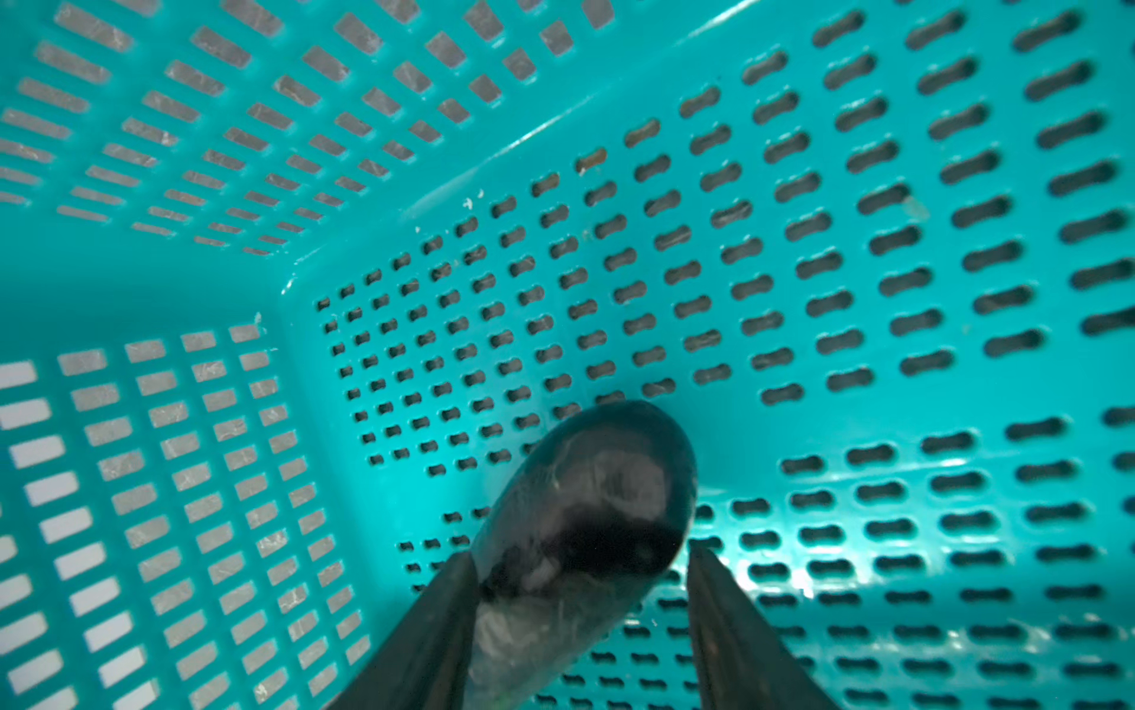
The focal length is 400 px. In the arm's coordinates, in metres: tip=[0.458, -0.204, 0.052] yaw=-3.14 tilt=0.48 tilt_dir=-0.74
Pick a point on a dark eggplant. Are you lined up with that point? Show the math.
Dark eggplant: at (585, 528)
Going straight down, the gripper lands at: (571, 580)
Gap right in the image ≈ 0.004 m
Gap up in the image ≈ 0.013 m
Image right, in the arm's axes = (cos(yaw), sin(yaw)) = (cos(-3.14), sin(-3.14)) = (-1.000, -0.002)
Image up, in the arm's axes = (-sin(yaw), cos(yaw)) = (0.002, -1.000)
Move = gap right × image right + gap up × image up = 0.004 × (-1.000, -0.002) + 0.013 × (0.002, -1.000) = (-0.004, -0.013) m
New position = tip + move = (0.458, -0.204) + (-0.004, -0.013) = (0.454, -0.217) m
Length of the move = √((-0.004)² + (-0.013)²) = 0.014 m
Lined up (within 0.02 m)? 0.014 < 0.02, so yes
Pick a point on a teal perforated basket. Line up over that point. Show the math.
Teal perforated basket: at (368, 232)
Going straight down, the gripper lands at: (571, 580)
Gap right in the image ≈ -0.092 m
Gap up in the image ≈ 0.082 m
Image right, in the arm's axes = (cos(yaw), sin(yaw)) = (cos(-3.14), sin(-3.14)) = (-1.000, -0.002)
Image up, in the arm's axes = (-sin(yaw), cos(yaw)) = (0.002, -1.000)
Move = gap right × image right + gap up × image up = -0.092 × (-1.000, -0.002) + 0.082 × (0.002, -1.000) = (0.092, -0.082) m
New position = tip + move = (0.458, -0.204) + (0.092, -0.082) = (0.550, -0.286) m
Length of the move = √(0.092² + (-0.082)²) = 0.123 m
Lined up already (within 0.02 m)? 0.123 ≥ 0.02, so no
